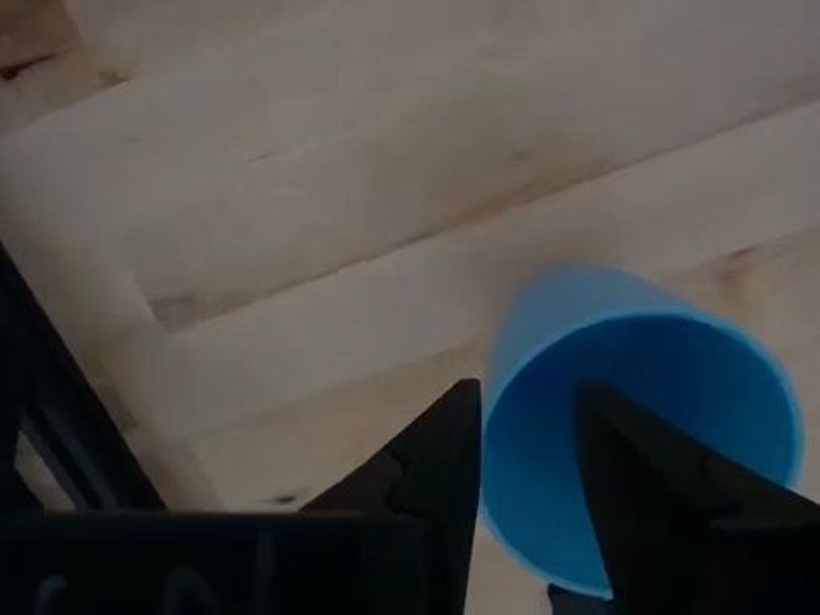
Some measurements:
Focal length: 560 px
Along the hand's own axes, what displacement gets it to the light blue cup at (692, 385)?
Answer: right by 2.2 inches, down by 1.0 inches, forward by 2.3 inches
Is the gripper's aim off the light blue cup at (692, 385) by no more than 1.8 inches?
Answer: no
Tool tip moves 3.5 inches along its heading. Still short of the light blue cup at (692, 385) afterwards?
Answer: no
